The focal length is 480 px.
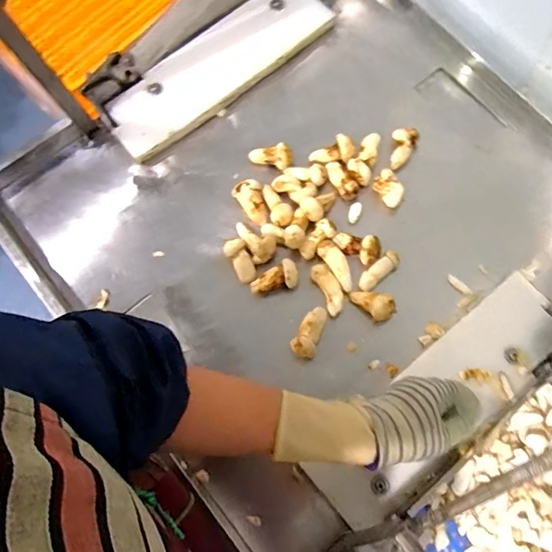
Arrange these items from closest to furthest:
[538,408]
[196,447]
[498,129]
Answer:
[196,447] → [498,129] → [538,408]

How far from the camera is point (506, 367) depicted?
1.561 feet

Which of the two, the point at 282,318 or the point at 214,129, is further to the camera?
the point at 214,129

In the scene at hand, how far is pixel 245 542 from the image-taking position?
0.472 meters

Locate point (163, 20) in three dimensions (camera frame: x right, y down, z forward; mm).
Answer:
(-131, -307, 614)

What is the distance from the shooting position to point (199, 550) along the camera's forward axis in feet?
1.423

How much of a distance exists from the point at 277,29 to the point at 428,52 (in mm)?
199

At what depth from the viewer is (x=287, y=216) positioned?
0.554 metres

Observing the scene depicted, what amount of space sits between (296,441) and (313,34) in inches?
20.59

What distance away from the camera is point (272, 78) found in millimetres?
636

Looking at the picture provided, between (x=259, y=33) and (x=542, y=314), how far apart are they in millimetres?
496

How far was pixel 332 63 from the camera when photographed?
2.079ft

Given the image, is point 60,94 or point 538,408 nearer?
point 60,94

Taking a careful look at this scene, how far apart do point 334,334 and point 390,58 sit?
37.1cm

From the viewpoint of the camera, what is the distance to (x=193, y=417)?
1.165 feet

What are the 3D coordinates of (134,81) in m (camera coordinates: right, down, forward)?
(-0.170, -0.240, 0.634)

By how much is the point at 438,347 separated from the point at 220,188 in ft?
1.057

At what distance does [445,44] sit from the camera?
619mm

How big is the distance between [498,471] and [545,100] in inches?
20.06

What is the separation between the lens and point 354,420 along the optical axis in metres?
0.383

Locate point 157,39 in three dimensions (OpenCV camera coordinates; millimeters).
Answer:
(-143, -293, 634)

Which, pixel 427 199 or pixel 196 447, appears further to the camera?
pixel 427 199

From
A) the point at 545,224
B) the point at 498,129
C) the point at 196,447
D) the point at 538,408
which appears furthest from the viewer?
the point at 538,408
